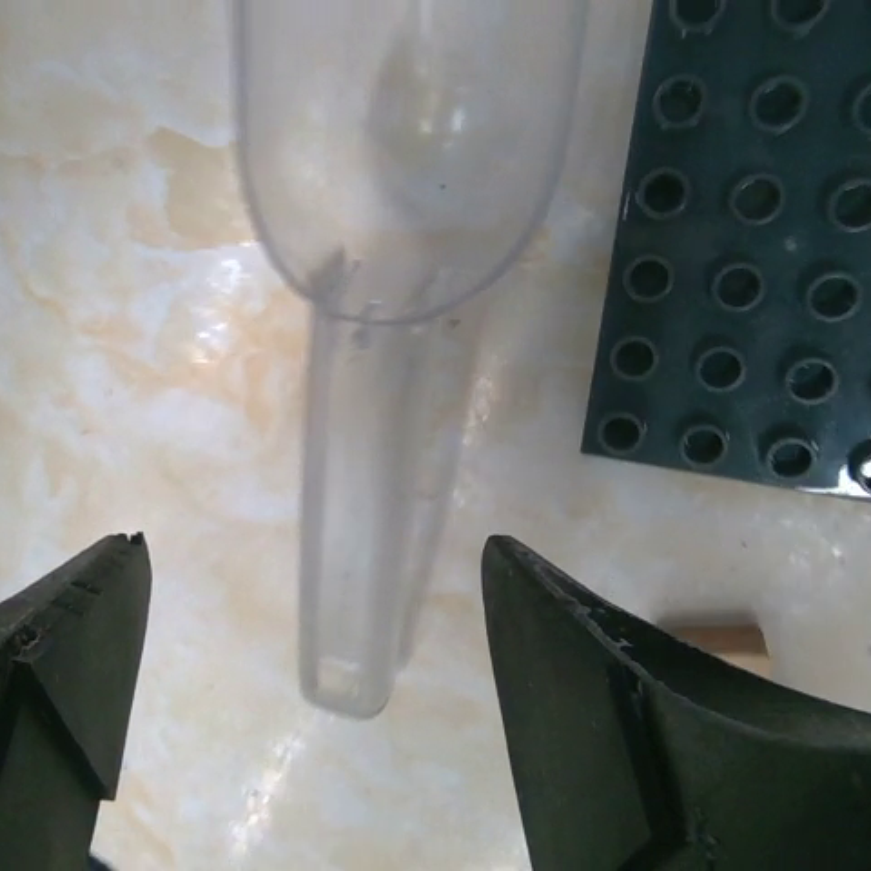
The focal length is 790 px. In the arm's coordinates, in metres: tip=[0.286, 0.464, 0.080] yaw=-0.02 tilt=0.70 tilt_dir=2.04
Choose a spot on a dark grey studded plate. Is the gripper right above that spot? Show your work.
Dark grey studded plate: pixel (851, 336)
Spot straight below the gripper: (394, 469)
Offset right in the picture ≈ 0.092 m
Offset up in the picture ≈ 0.040 m
Picture right, in the arm's axes = (cos(yaw), sin(yaw)) = (cos(-0.02), sin(-0.02)) = (1.000, -0.020)
Picture up, in the arm's axes = (-sin(yaw), cos(yaw)) = (0.020, 1.000)
Move = offset right × picture right + offset up × picture up = 0.092 × (1.000, -0.020) + 0.040 × (0.020, 1.000) = (0.093, 0.038) m
New position = tip + move = (0.286, 0.464) + (0.093, 0.038) = (0.379, 0.502) m
Distance to move = √(0.093² + 0.038²) = 0.100 m
Lined up (within 0.02 m)? 0.100 ≥ 0.02, so no
